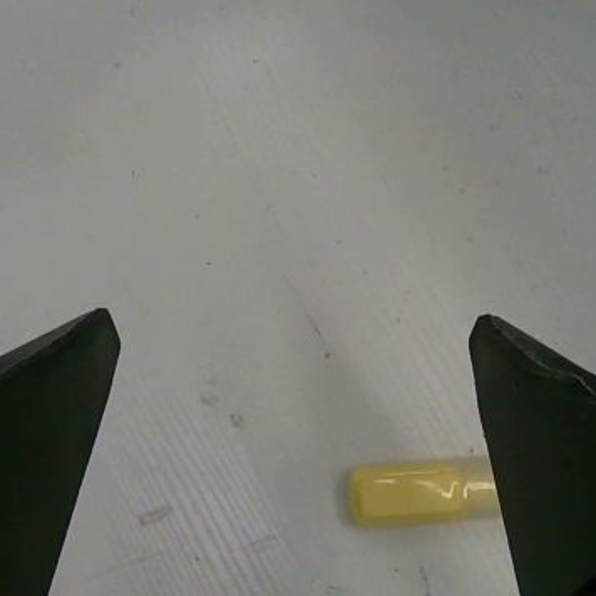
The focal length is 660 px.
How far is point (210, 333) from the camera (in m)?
0.295
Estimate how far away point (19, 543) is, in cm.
10.4
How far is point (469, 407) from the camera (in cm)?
27.9
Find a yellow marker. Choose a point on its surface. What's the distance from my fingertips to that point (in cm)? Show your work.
Where the fingertips would meet: pixel (292, 330), depth ≈ 14.9 cm
Yellow marker: pixel (412, 493), depth ≈ 25.9 cm
Forward = object depth - fingertip depth = 25.9 - 14.9 = 11.0 cm
Right of the fingertips ≈ 4.3 cm
Down from the fingertips ≈ 7.7 cm
Straight-line distance = √(forward² + right² + down²) = √(11.0² + 4.3² + 7.7²) = 14.1 cm
